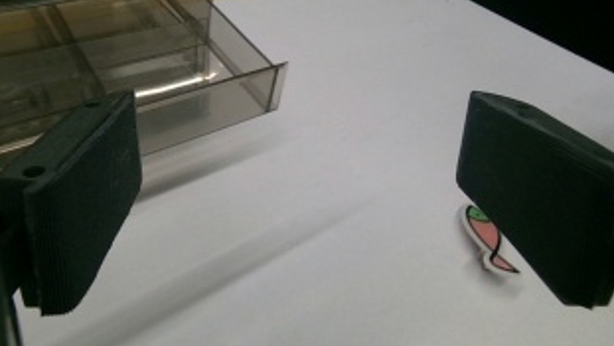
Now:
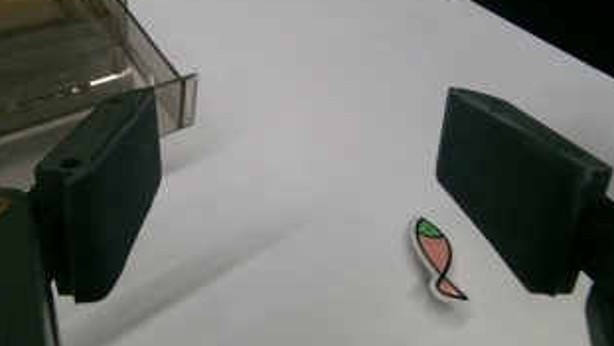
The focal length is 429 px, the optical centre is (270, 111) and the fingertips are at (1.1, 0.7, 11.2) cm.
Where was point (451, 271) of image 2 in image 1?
[502, 249]
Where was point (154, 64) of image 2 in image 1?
[243, 56]
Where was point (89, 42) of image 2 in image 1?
[180, 41]
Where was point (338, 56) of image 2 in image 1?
[382, 64]
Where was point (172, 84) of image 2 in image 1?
[264, 71]
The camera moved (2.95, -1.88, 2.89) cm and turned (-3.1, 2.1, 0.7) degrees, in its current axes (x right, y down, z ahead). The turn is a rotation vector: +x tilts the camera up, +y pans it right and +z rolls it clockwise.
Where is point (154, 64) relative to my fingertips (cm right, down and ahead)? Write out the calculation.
Match in image 1: (243, 56)
Lens distortion: small
Without the rotation = (243, 56) rotated by (3.1, -2.1, -0.7) degrees = (226, 32)
Parallax in x = 226 - 154 = 72 px
Pixels from centre = 226 - 270 = -44 px
Depth = (focal length * move right - pixels from centre * move ahead) / parallax = (429 * 2.95 - (-44) * 2.89) / 72 = (1265.55 - (-127.16)) / 72 = 1392.71 / 72 = 19.3 cm
Right of the camera = (x - centre x) * depth / focal length = (154 - 270) * 19.3 / 429 = -5.2 cm
Down from the camera = (y - centre y) * depth / focal length = (64 - 111) * 19.3 / 429 = -2.1 cm
Offset = (right, down, depth) - fingertips = (-5.2, -2.1, 19.3) - (1.1, 0.7, 11.2) = (-6.3, -2.8, 8.1) cm
Would the fingertips close on that exact spot? no
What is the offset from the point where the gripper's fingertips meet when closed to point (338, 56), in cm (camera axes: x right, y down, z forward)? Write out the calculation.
Match in image 1: (382, 64)
Lens distortion: small
Without the rotation = (382, 64) rotated by (3.1, -2.1, -0.7) degrees = (365, 40)
Parallax in x = 365 - 338 = 27 px
Pixels from centre = 365 - 270 = 95 px
Depth = (focal length * move right - pixels from centre * move ahead) / parallax = (429 * 2.95 - 95 * 2.89) / 27 = (1265.55 - 274.55) / 27 = 991 / 27 = 36.7 cm
Right of the camera = (x - centre x) * depth / focal length = (338 - 270) * 36.7 / 429 = 5.8 cm
Down from the camera = (y - centre y) * depth / focal length = (56 - 111) * 36.7 / 429 = -4.7 cm
Offset = (right, down, depth) - fingertips = (5.8, -4.7, 36.7) - (1.1, 0.7, 11.2) = (4.7, -5.4, 25.5) cm
Would the fingertips close on that exact spot? no
